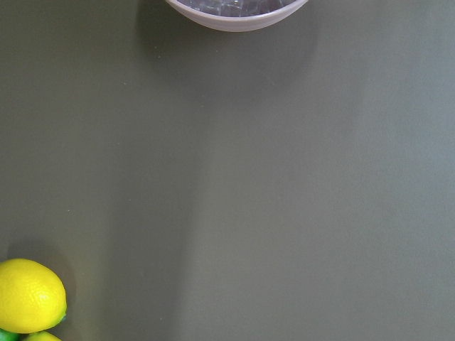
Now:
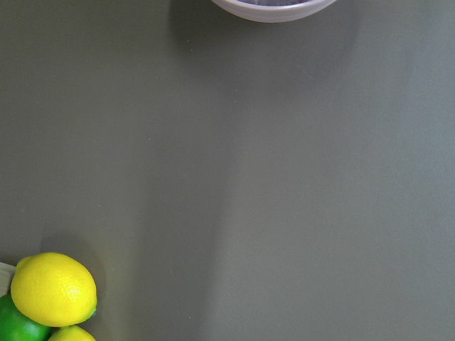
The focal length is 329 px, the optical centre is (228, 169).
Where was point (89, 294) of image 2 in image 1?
[58, 299]
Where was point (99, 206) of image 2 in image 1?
[67, 211]
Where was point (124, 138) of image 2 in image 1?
[92, 143]
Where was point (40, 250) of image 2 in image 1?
[8, 256]
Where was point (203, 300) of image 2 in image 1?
[173, 301]
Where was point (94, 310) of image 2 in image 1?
[64, 315]
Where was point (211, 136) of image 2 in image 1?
[179, 140]
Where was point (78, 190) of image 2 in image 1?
[46, 196]
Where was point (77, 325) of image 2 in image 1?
[47, 331]
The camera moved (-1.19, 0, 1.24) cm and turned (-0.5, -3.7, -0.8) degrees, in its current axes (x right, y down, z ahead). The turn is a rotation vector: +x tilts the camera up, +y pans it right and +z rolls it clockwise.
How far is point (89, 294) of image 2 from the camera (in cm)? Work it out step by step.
Same point in image 1: (58, 299)
Lens distortion: small
With the camera's turn undone = (58, 299) rotated by (0.5, 3.7, 0.8) degrees = (83, 290)
Parallax in x = 83 − 89 = -6 px, too small to triangulate
Estimated depth ≈ 34.8 cm
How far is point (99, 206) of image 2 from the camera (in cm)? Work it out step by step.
Same point in image 1: (67, 211)
Lens distortion: small
With the camera's turn undone = (67, 211) rotated by (0.5, 3.7, 0.8) degrees = (92, 205)
Parallax in x = 92 − 99 = -7 px, too small to triangulate
Estimated depth ≈ 37.1 cm
